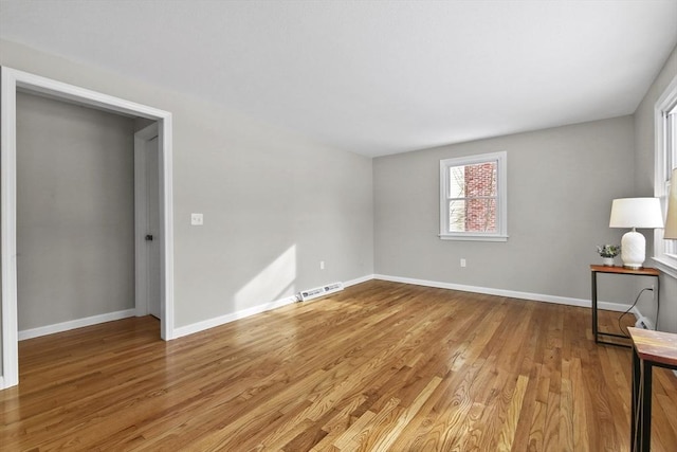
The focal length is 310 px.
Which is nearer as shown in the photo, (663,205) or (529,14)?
(529,14)

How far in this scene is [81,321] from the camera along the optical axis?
334 cm

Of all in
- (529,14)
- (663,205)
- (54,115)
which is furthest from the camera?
(54,115)

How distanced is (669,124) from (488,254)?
96.7 inches

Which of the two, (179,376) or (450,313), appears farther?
(450,313)

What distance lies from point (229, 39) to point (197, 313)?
2.51 metres

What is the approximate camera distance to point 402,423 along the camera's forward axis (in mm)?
1672

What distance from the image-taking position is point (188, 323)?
10.1 ft

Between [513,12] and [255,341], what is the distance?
316 centimetres

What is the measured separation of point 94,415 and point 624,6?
12.8 ft

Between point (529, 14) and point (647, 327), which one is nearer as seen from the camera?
point (529, 14)

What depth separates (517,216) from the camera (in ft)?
14.3

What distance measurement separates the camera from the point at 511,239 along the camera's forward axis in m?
4.40

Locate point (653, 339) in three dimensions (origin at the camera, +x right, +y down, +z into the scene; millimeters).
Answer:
(1214, 437, 1185)

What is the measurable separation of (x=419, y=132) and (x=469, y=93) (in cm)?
128

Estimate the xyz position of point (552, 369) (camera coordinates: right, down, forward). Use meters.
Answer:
(1.57, 1.06, 2.25)

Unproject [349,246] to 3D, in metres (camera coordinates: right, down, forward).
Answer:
(0.19, 0.35, 5.34)

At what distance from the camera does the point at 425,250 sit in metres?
5.18

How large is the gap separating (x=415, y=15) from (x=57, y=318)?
13.9 ft

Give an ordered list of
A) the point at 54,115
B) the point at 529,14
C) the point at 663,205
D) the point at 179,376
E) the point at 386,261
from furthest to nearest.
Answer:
the point at 386,261, the point at 54,115, the point at 663,205, the point at 179,376, the point at 529,14

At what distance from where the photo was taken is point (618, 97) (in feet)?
10.2

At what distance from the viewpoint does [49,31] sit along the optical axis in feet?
6.63

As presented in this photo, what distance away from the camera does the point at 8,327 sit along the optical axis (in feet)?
6.82
